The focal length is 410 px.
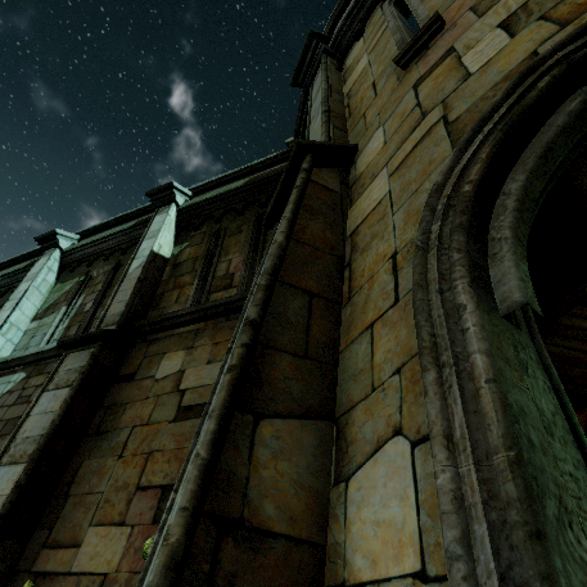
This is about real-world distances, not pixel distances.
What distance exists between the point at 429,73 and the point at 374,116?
0.91m

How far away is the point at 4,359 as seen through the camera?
7853mm

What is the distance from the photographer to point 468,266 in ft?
6.27

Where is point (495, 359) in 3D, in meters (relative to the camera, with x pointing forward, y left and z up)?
(1.61, -0.77, -0.26)

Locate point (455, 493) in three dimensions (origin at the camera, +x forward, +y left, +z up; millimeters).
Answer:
(1239, -495, -616)

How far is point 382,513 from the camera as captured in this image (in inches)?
62.3

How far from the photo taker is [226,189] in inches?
356

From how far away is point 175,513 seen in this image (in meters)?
1.53

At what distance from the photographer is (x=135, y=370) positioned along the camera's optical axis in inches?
242

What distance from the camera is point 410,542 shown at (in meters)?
1.39

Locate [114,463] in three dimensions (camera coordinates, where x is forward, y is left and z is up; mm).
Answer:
(4756, 2186, -2078)

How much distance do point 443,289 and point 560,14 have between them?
6.70 feet

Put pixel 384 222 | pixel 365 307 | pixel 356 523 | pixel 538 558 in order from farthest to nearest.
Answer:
pixel 384 222 → pixel 365 307 → pixel 356 523 → pixel 538 558

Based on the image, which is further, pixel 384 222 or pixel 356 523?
pixel 384 222

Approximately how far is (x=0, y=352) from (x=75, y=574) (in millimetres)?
6079

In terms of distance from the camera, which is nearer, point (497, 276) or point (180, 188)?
point (497, 276)

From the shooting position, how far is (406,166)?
10.5 feet

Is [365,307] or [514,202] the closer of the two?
[514,202]

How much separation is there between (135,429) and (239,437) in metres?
3.77

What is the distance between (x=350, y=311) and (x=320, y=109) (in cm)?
407

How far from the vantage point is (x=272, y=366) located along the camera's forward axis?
2326mm

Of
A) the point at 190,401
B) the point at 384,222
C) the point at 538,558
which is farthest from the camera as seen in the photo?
the point at 190,401

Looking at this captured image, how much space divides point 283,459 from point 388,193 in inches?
85.4
